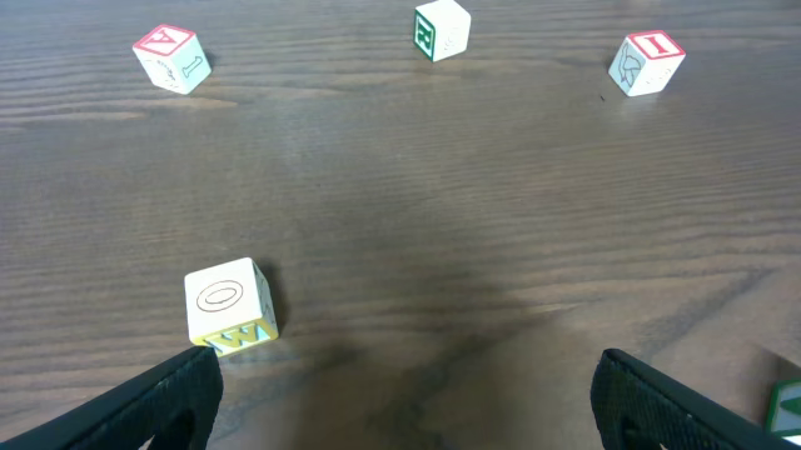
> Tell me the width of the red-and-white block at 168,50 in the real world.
Looks like 4cm.
